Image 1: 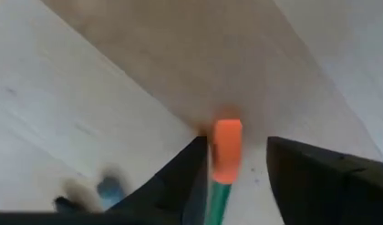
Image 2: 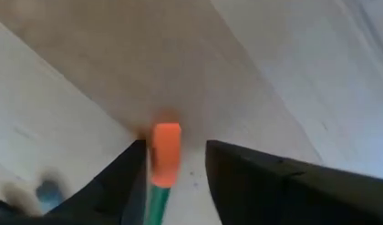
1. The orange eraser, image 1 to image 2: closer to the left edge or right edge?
left edge
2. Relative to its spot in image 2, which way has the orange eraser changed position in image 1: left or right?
right
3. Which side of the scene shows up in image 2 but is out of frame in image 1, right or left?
right
